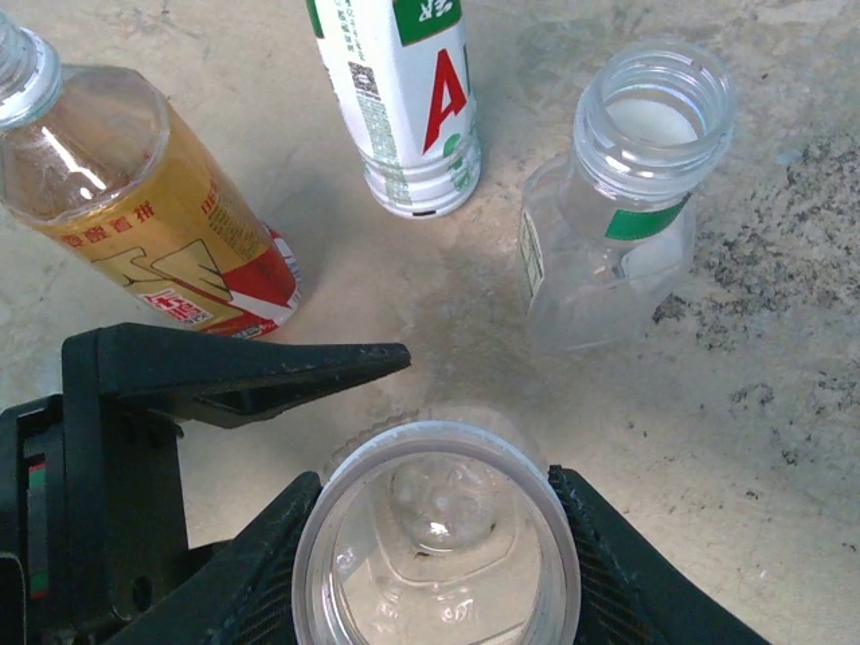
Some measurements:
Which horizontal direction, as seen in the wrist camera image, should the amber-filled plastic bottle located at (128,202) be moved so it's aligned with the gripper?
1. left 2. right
2.

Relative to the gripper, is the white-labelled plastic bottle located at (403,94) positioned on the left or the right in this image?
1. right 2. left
2.

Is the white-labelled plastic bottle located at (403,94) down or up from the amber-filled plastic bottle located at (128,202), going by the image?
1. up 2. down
1.

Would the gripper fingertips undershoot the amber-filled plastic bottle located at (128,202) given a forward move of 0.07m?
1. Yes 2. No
1.

